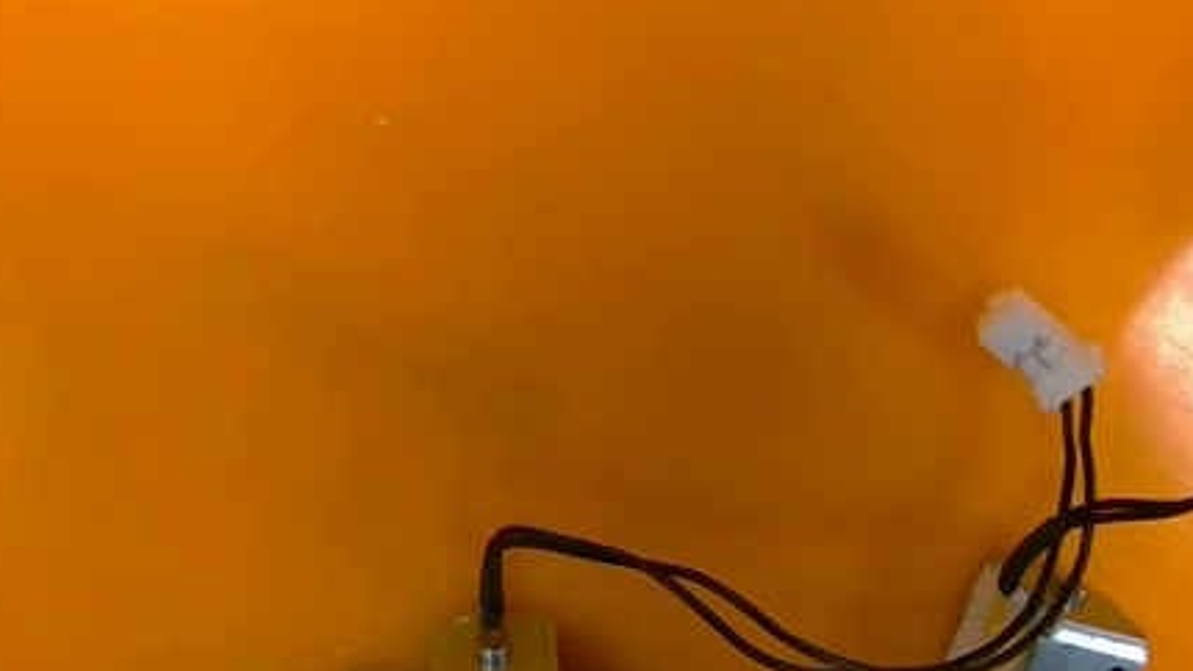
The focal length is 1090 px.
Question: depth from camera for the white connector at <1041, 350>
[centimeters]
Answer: Depth: 9.0 cm.

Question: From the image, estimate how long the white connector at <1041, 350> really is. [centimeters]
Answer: About 1.0 cm.

